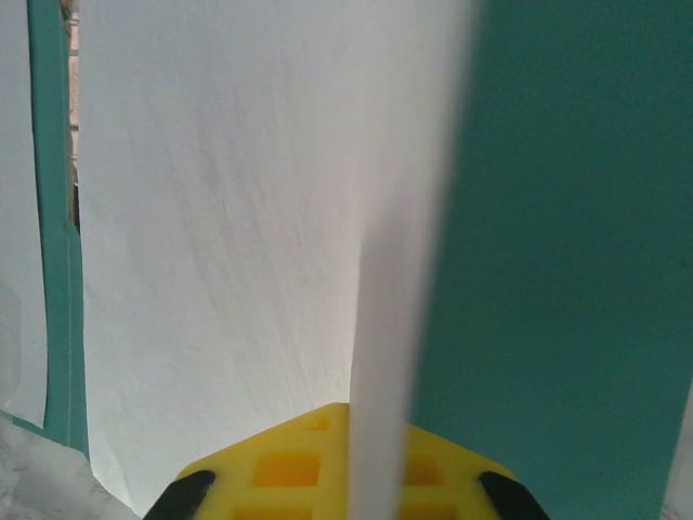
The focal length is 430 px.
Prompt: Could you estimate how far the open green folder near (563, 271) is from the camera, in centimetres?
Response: 12.1

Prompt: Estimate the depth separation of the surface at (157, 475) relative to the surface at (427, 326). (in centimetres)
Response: 6.0

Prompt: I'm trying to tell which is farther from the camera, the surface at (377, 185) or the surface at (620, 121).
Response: surface at (377, 185)

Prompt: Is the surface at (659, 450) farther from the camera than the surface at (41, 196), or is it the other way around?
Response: surface at (41, 196)

